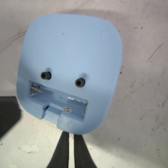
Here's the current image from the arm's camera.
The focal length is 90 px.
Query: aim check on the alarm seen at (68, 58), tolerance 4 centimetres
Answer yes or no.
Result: no
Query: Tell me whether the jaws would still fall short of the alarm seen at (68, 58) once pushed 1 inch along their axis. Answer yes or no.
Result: no
